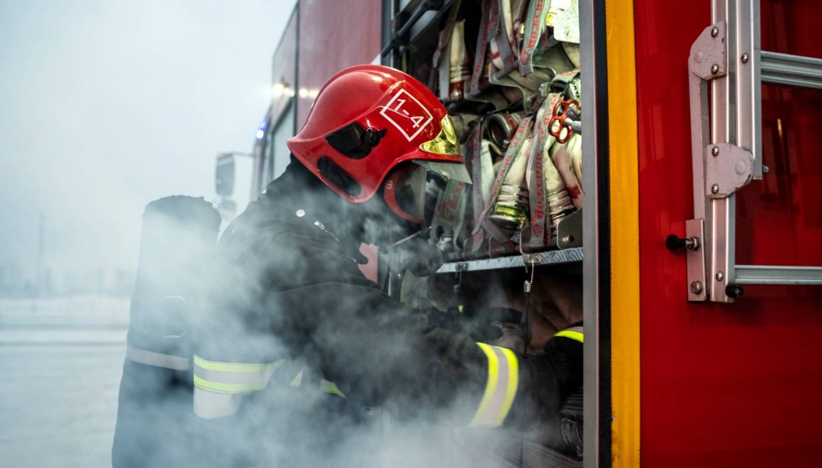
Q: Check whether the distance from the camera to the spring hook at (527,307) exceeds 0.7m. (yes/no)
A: Yes.
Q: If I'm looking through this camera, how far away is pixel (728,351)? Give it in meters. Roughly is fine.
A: Around 0.82m.
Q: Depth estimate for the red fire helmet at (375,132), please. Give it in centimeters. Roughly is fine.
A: Around 122cm.
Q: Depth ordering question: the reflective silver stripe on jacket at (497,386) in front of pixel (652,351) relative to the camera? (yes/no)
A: No.
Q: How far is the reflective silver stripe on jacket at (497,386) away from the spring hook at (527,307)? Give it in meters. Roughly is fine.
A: Around 0.33m.
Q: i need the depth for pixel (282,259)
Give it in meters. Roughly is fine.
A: Around 0.96m.
